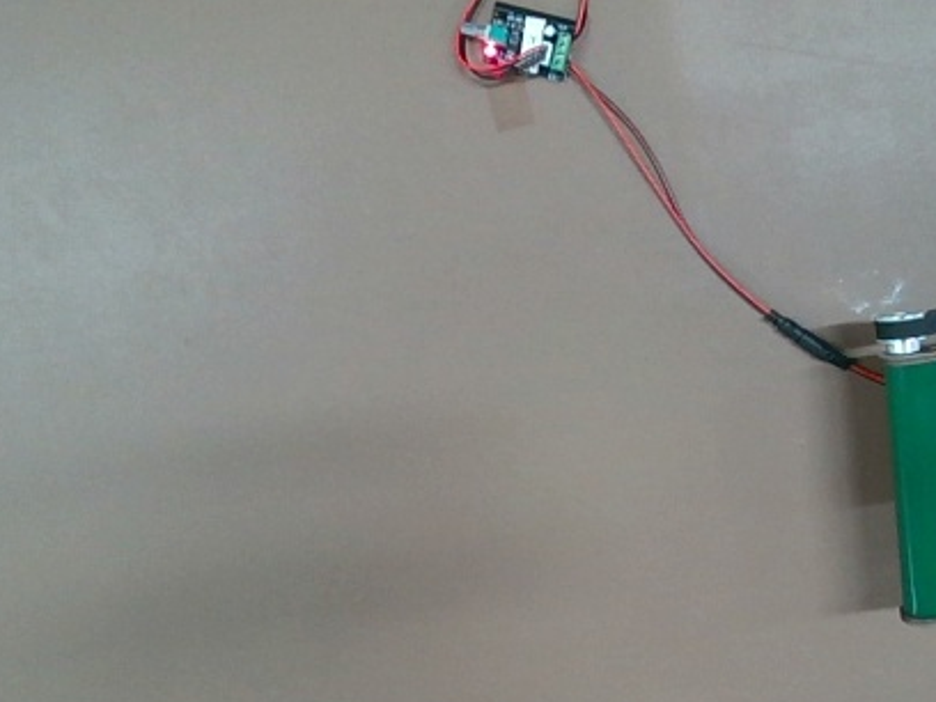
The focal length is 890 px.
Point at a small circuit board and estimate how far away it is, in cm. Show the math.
Location: (517, 28)
Edges: (487, 31), (569, 52)
Span in the image = √((569 − 487)² + (52 − 31)²) = 85 px
Real span ≈ 4.9 cm
Distance = focal length × real span ÷ span in the image = 890 × 4.9 ÷ 85 = 51.3 cm
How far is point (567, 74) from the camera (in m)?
0.53
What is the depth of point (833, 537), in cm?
57.5
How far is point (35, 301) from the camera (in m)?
0.56
